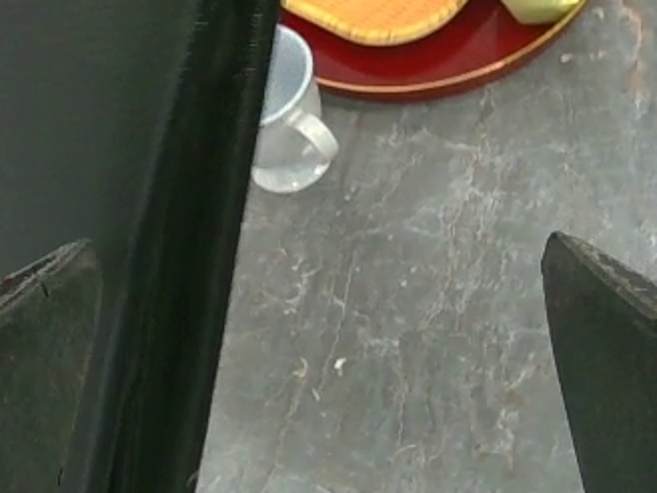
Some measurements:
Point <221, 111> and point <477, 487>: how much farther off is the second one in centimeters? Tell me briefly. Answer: Roughly 28.7 cm.
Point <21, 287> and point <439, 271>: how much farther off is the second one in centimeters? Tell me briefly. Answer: Roughly 38.3 cm.
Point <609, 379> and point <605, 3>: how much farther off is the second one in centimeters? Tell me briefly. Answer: Roughly 44.4 cm.
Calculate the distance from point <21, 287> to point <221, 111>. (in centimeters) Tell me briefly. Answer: It comes to 5.3 cm.
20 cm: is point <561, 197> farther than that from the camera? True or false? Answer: true
